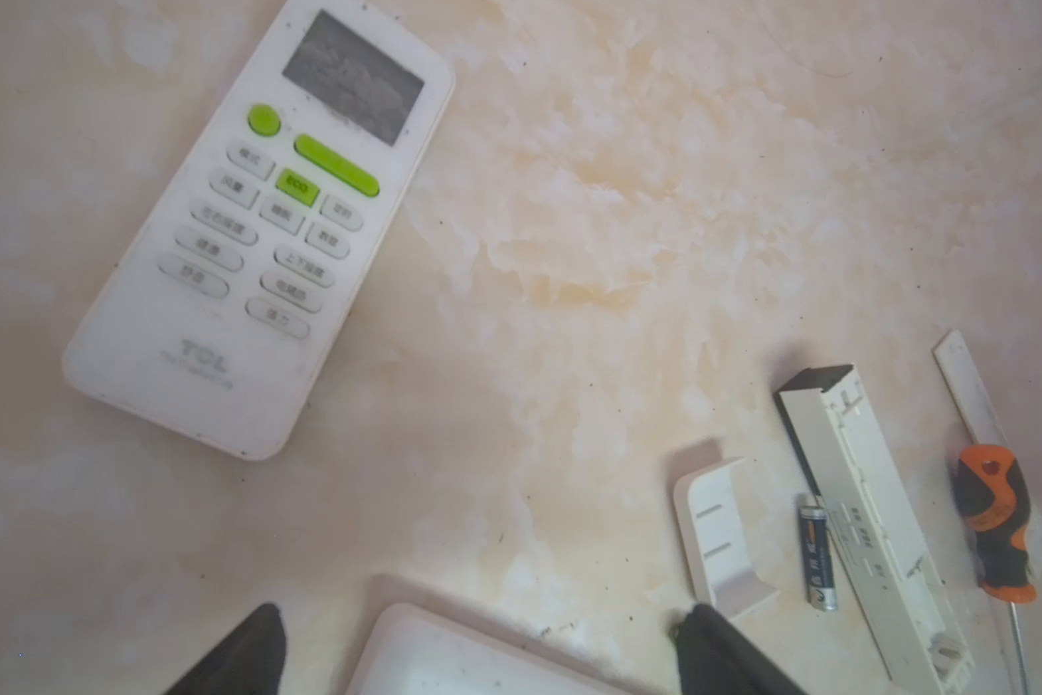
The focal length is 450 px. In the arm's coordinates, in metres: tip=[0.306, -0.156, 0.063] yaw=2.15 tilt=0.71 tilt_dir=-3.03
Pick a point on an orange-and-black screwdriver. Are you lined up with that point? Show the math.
Orange-and-black screwdriver: pixel (991, 494)
Spot straight below the gripper: (413, 568)
Gap right in the picture ≈ 0.311 m
Gap up in the picture ≈ 0.013 m
Picture right, in the arm's axes = (cos(yaw), sin(yaw)) = (cos(2.15), sin(2.15)) = (-0.547, 0.837)
Picture up, in the arm's axes = (-sin(yaw), cos(yaw)) = (-0.837, -0.547)
Move = gap right × picture right + gap up × picture up = 0.311 × (-0.547, 0.837) + 0.013 × (-0.837, -0.547) = (-0.181, 0.253) m
Target = tip + move = (0.306, -0.156) + (-0.181, 0.253) = (0.125, 0.097) m
Length of the move = √((-0.181)² + 0.253²) = 0.311 m
Lined up (within 0.02 m)? 0.311 ≥ 0.02, so no
